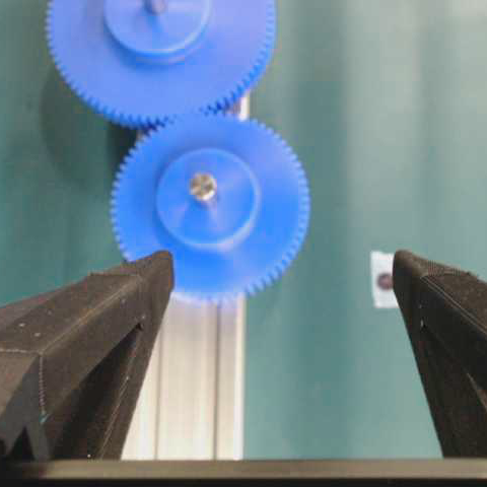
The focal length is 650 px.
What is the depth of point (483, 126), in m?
0.374
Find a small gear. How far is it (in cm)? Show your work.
Pixel: (146, 61)
Endpoints: (56, 64), (267, 64)
Apparent span = 267 - 56 = 211 px
Actual span ≈ 10.5 cm
Distance from the camera = focal length × actual span / apparent span = 650 × 10.5 / 211 = 32.3 cm
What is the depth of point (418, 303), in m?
0.143
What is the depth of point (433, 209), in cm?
36.5
